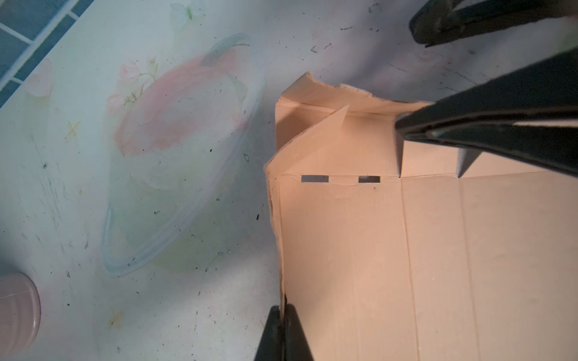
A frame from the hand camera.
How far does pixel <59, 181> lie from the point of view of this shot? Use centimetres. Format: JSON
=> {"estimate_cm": 25.8}
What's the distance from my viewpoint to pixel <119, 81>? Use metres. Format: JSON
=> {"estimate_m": 0.242}
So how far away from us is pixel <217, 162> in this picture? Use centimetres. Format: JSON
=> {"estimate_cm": 20.3}
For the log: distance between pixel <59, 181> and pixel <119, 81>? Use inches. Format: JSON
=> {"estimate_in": 5.6}
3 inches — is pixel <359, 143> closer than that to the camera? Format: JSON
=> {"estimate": false}
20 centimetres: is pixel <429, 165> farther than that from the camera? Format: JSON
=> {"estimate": false}
